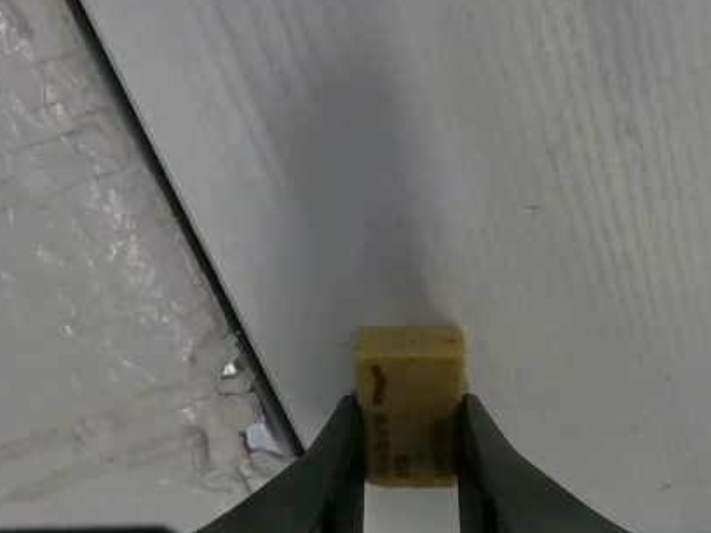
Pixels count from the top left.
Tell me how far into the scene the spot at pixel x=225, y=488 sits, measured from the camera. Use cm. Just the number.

15.5

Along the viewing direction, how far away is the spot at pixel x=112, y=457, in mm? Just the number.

153

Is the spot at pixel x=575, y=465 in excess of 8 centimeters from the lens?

yep

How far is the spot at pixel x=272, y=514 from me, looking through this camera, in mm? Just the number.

81

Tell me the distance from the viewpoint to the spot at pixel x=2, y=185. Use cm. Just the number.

13.0

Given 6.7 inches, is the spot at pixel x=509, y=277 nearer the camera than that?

yep

